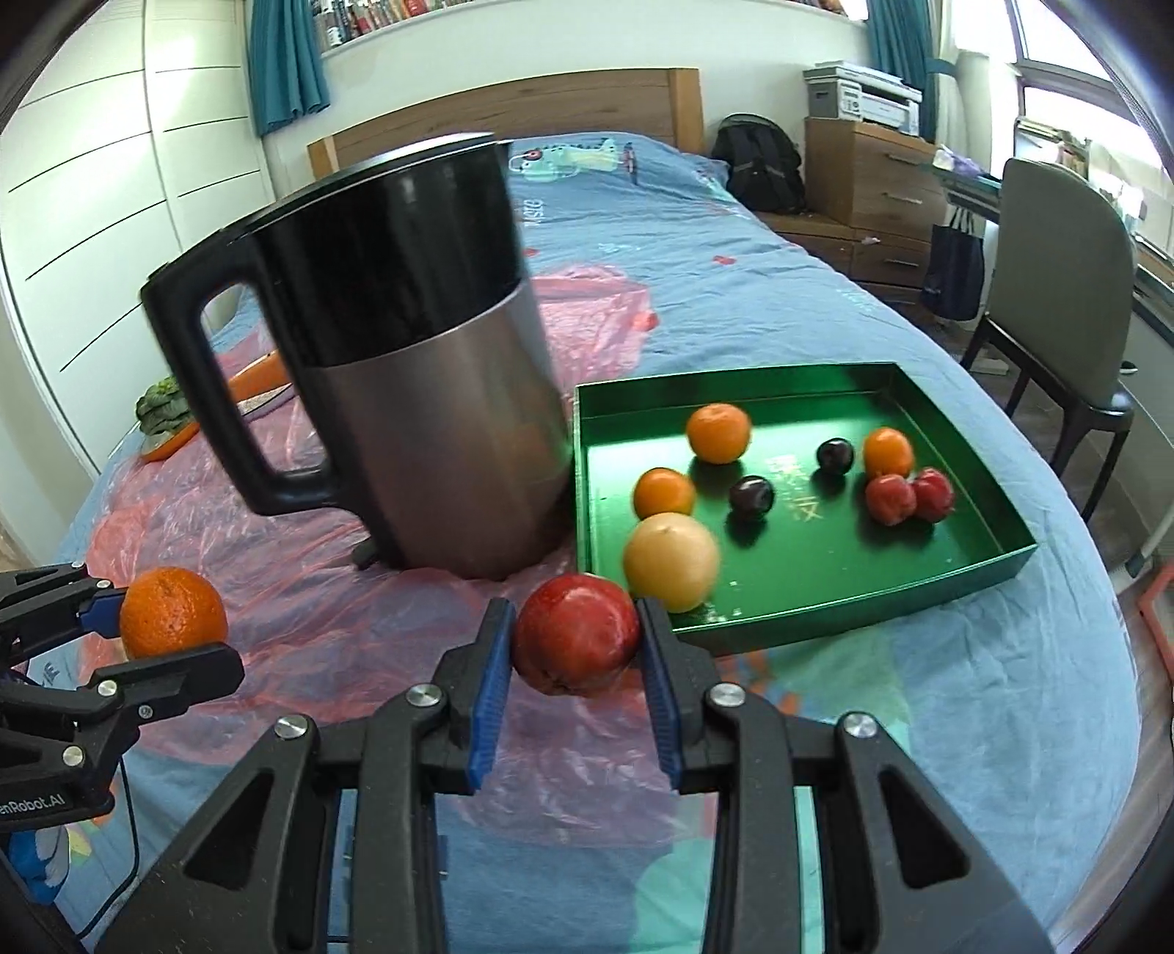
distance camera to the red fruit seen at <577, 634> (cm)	10
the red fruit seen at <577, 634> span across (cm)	3
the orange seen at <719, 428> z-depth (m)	0.28
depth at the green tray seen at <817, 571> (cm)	23
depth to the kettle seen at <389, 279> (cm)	15
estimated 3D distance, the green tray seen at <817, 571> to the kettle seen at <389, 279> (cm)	26
